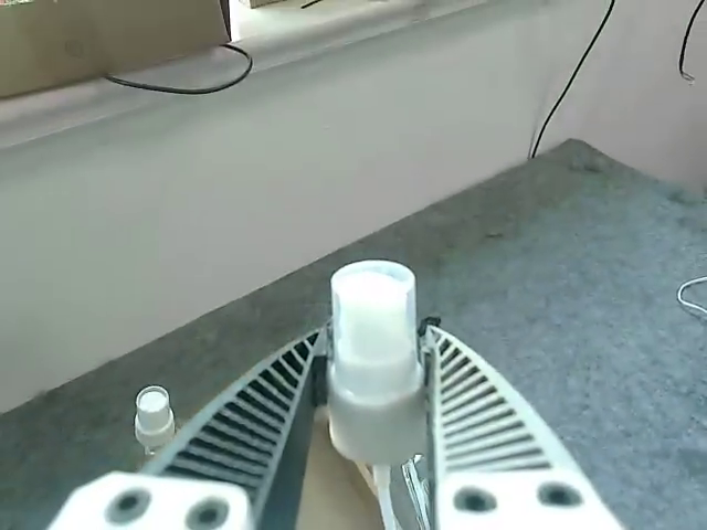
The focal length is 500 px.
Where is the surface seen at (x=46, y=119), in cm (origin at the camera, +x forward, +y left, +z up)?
(34.3, 20.9, 9.9)

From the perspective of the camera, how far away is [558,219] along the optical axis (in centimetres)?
60.2

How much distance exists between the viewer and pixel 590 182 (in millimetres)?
652

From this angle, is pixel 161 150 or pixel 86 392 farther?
pixel 86 392

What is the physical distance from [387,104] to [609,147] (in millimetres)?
482

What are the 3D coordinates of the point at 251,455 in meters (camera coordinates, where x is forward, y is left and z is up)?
(0.090, 0.018, -0.035)

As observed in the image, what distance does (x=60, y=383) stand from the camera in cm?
48.1

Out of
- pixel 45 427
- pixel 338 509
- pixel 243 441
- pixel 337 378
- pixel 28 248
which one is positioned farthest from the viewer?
pixel 45 427

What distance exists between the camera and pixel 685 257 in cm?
53.4

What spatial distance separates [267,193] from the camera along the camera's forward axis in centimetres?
49.9

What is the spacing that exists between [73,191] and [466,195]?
45.3cm

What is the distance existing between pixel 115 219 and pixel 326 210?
0.215 m

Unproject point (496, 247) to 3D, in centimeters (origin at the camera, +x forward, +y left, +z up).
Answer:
(57.4, -16.6, 1.8)

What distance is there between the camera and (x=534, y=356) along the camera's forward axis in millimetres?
458

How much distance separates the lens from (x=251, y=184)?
484 mm

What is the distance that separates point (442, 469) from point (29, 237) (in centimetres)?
41.8

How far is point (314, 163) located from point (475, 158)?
243 millimetres

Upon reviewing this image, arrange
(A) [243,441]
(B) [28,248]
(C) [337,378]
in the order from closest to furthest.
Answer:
(A) [243,441] → (C) [337,378] → (B) [28,248]

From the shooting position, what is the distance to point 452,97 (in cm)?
57.0

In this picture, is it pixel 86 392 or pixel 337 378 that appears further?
pixel 86 392

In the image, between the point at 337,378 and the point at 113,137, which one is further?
the point at 113,137

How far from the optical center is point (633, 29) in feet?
2.263
